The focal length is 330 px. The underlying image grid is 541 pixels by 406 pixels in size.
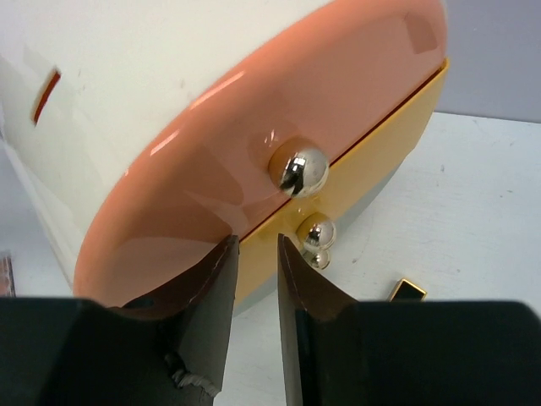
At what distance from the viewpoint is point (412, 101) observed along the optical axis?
0.526ft

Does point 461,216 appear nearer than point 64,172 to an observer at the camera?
No

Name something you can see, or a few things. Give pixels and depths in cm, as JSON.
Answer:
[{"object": "yellow drawer", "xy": [372, 161], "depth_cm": 18.2}]

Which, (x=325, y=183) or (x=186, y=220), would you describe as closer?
(x=186, y=220)

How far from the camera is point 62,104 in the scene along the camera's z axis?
0.117 metres

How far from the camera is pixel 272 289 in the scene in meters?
0.307

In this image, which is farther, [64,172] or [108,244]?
[64,172]

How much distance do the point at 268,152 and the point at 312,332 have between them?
0.255 ft

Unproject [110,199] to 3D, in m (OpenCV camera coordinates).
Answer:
(-0.047, -0.003, 0.096)

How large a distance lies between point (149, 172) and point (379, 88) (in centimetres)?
9.6

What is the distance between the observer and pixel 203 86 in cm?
9.3

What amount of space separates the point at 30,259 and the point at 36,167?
291mm

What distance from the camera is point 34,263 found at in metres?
0.360

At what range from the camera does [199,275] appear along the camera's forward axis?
0.098 m

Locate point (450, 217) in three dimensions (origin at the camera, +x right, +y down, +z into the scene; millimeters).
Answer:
(169, 9, 308)

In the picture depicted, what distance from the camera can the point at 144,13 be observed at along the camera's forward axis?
0.109 m

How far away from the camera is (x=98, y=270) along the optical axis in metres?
0.104

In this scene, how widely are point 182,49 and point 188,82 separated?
0.013 metres
